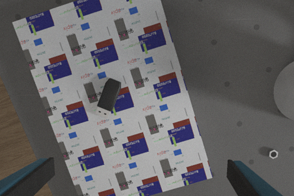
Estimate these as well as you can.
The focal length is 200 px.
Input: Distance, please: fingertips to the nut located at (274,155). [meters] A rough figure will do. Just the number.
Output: 0.20
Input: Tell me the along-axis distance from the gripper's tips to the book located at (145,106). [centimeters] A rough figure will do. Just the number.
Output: 12
